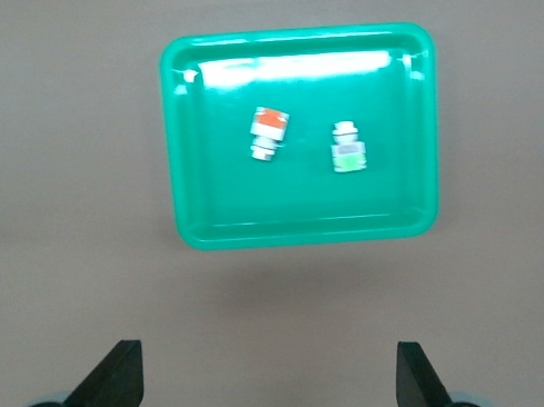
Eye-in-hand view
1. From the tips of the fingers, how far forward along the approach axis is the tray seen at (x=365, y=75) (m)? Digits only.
0.400
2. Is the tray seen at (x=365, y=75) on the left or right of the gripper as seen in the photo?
right
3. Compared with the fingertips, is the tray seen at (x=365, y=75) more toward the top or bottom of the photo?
top
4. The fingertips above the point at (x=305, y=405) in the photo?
yes
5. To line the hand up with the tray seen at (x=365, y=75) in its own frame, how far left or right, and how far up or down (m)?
0.095 right, then 0.172 up
